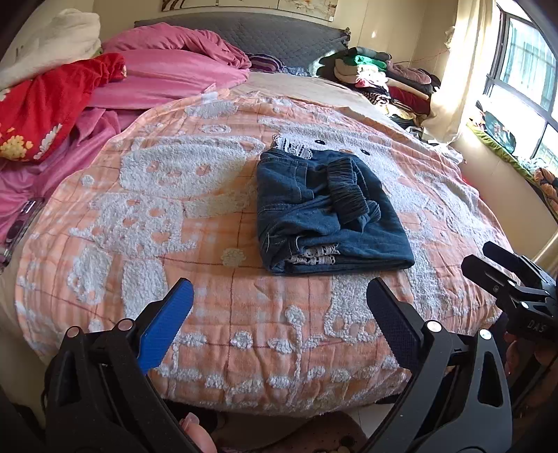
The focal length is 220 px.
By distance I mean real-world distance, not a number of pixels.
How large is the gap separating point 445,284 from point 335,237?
0.20 meters

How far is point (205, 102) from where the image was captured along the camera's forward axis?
56.5cm

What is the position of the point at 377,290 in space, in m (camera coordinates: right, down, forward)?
(0.050, 0.034, 0.097)

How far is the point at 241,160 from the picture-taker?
0.34m

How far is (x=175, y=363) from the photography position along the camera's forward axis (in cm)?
14.4

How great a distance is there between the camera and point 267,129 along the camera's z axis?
454 mm

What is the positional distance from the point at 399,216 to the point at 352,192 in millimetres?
151

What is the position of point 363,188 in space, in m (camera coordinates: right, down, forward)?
(0.121, -0.049, 0.285)

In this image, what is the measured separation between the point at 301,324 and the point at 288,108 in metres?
0.55

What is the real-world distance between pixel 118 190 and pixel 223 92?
0.57 meters

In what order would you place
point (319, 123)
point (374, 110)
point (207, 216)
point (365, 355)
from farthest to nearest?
1. point (374, 110)
2. point (319, 123)
3. point (207, 216)
4. point (365, 355)

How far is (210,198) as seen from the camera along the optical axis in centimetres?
27.3

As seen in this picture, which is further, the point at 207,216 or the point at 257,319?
the point at 207,216

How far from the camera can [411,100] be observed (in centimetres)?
140.8

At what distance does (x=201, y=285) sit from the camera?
19.0 centimetres

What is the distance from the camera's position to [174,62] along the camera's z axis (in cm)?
46.6

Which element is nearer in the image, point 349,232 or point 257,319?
point 257,319

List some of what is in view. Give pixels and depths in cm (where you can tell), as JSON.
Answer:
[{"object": "dark blue denim pants", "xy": [324, 213], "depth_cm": 20.5}, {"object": "window", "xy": [523, 70]}, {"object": "red flowered cloth", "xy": [45, 105]}, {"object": "peach blanket", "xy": [140, 209], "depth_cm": 23.5}]
